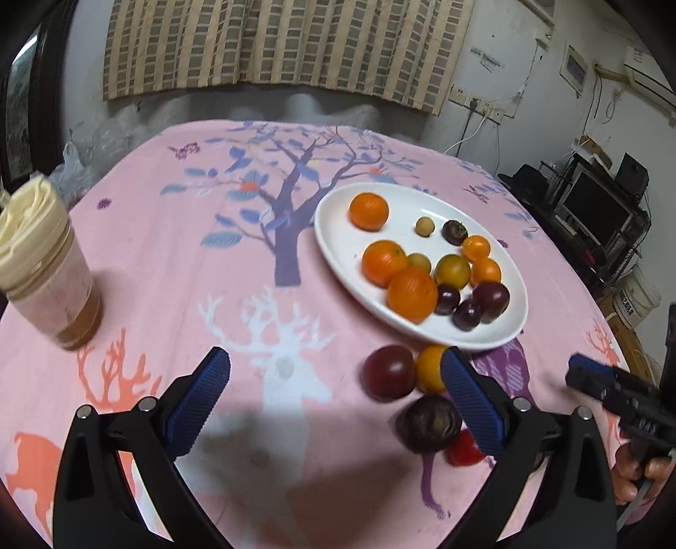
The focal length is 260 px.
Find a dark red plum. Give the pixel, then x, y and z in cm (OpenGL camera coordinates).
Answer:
(389, 372), at (3.4, -5.9, -15.2)

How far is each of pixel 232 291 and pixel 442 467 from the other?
21.5 centimetres

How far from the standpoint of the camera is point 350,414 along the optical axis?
157 millimetres

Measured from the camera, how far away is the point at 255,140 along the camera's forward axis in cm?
43.8

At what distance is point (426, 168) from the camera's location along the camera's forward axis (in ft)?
1.75

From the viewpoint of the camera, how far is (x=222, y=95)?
2.533ft

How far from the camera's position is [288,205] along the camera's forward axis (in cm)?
30.6

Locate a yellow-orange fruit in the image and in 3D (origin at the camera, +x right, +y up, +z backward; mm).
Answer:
(429, 368), at (64, -61, -161)

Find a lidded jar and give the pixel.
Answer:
[47,270]

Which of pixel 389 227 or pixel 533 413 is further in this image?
pixel 389 227

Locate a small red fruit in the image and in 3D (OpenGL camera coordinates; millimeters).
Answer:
[463,452], at (85, -116, -128)

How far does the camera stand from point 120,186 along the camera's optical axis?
27.0cm

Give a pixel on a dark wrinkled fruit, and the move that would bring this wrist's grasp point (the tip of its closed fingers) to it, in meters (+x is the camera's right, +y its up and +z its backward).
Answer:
(427, 425), offset (0.059, -0.059, -0.009)

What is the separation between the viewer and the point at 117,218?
0.23 m

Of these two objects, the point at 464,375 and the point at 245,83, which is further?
the point at 245,83

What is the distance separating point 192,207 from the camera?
10.71 inches

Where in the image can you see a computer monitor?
[600,216]

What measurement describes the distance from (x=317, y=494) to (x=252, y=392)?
8.0cm

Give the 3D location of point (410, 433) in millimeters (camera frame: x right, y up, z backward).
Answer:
(48, -98, -138)

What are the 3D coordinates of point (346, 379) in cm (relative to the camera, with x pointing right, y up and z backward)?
(0.9, -7.2, -17.5)

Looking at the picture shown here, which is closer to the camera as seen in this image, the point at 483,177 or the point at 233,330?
the point at 233,330

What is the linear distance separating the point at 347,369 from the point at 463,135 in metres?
1.27

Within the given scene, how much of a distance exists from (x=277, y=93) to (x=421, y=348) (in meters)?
1.04
